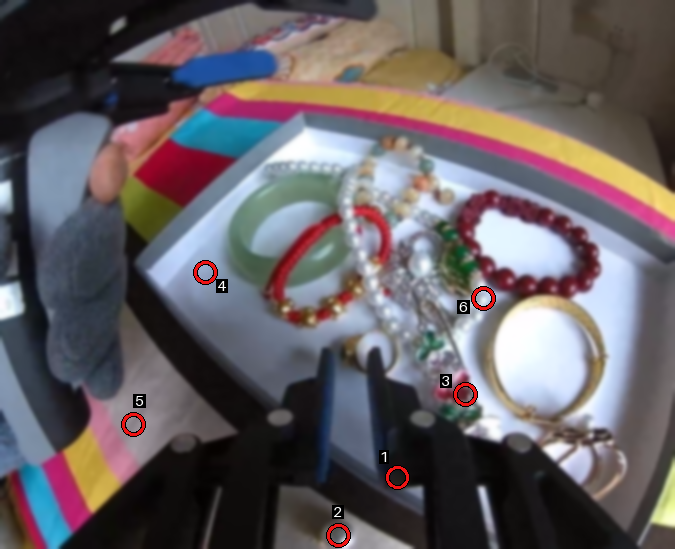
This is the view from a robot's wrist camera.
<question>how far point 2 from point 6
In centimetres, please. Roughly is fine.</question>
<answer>12</answer>
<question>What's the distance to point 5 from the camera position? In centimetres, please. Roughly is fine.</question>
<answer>14</answer>
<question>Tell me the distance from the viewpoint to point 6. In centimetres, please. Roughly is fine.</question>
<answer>13</answer>
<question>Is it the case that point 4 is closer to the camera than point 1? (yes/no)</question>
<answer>No.</answer>
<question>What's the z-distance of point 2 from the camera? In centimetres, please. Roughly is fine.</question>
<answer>9</answer>
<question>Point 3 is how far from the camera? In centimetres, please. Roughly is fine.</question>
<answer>11</answer>
